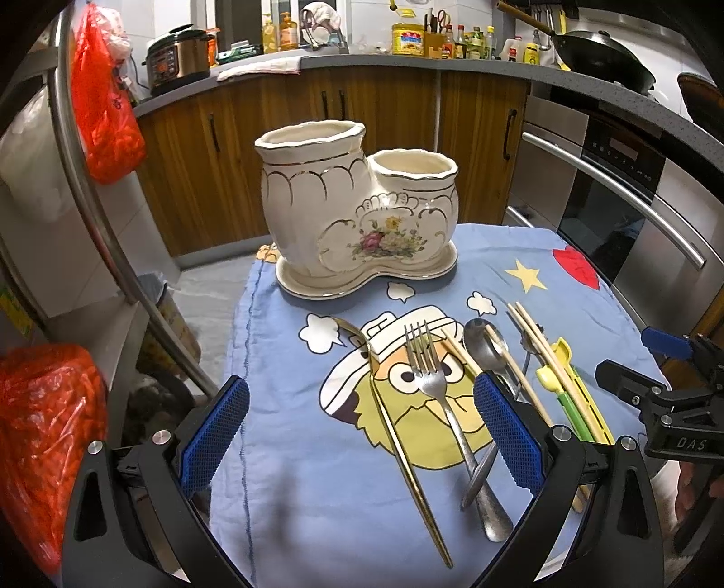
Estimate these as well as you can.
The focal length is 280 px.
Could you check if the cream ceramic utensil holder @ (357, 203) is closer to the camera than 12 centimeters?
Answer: No
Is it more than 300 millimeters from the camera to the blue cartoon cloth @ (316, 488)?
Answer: No
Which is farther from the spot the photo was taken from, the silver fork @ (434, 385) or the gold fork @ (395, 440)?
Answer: In this photo, of the silver fork @ (434, 385) and the gold fork @ (395, 440), the more distant one is the silver fork.
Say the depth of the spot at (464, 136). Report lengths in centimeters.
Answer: In camera coordinates, the spot at (464, 136) has a depth of 78.4 centimeters.
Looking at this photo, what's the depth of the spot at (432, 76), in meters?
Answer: The spot at (432, 76) sits 0.779 meters from the camera.
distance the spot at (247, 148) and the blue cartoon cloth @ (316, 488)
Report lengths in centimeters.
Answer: From the spot at (247, 148) to the blue cartoon cloth @ (316, 488) it is 103.7 centimeters.
